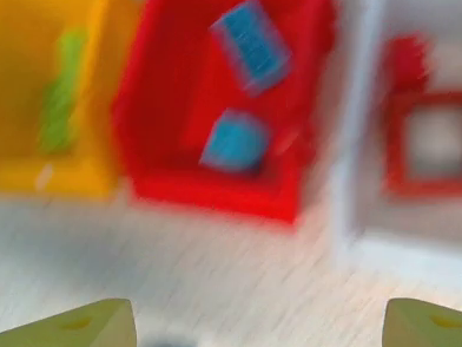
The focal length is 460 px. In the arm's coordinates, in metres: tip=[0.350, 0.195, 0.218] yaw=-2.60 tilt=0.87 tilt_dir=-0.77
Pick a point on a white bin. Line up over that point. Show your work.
White bin: at (439, 257)
Spot straight below the gripper: (356, 326)
Error right in the picture ≈ 0.050 m
Error up in the picture ≈ 0.032 m
Picture right, in the arm's axes = (cos(yaw), sin(yaw)) = (cos(-2.60), sin(-2.60)) = (-0.857, -0.516)
Picture up, in the arm's axes = (-sin(yaw), cos(yaw)) = (0.516, -0.857)
Move = error right · picture right + error up · picture up = 0.050 · (-0.857, -0.516) + 0.032 · (0.516, -0.857) = (-0.026, -0.053) m
Target = tip + move = (0.350, 0.195) + (-0.026, -0.053) = (0.324, 0.142) m
Distance to move = √((-0.026)² + (-0.053)²) = 0.059 m
Lined up already (within 0.02 m)? 0.059 ≥ 0.02, so no
